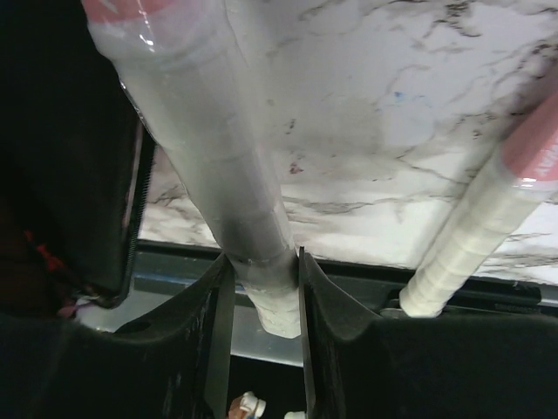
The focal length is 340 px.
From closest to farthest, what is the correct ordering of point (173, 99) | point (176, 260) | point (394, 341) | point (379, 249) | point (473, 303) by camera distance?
1. point (394, 341)
2. point (173, 99)
3. point (379, 249)
4. point (473, 303)
5. point (176, 260)

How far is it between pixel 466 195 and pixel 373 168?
0.141 ft

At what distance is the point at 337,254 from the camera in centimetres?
25.2

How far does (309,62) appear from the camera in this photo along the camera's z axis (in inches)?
4.76

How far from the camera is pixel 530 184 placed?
4.78 inches

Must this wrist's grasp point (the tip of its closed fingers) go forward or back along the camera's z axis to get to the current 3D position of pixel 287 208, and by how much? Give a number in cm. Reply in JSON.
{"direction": "forward", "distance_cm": 5.9}

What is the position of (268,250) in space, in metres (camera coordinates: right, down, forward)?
(-0.005, 0.014, 0.125)

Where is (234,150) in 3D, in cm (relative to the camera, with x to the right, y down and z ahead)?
(-1.2, -1.6, 8.9)

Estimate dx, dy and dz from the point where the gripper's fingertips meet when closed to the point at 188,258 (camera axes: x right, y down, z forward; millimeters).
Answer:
(-81, 25, 172)

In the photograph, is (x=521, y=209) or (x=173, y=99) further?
(x=521, y=209)

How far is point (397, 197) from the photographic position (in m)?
0.179

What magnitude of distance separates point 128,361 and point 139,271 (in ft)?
1.190

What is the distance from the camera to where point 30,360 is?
0.032 m

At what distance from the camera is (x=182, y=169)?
92mm

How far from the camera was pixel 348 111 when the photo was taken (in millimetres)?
136

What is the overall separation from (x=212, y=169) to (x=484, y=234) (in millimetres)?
127

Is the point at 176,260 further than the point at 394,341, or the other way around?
the point at 176,260

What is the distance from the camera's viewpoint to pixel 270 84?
13.2 centimetres

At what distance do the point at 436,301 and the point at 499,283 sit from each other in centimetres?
5.5

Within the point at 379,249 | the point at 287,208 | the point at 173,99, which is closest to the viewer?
the point at 173,99

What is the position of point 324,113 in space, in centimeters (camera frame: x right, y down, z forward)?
(1.8, -4.0, 14.0)

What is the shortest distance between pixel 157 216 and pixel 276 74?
0.162m

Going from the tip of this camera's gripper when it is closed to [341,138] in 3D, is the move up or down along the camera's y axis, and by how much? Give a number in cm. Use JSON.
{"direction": "up", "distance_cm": 5.2}

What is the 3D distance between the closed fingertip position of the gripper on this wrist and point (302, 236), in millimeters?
90

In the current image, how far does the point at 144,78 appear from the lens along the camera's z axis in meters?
0.067

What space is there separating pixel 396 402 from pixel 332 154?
0.138 meters
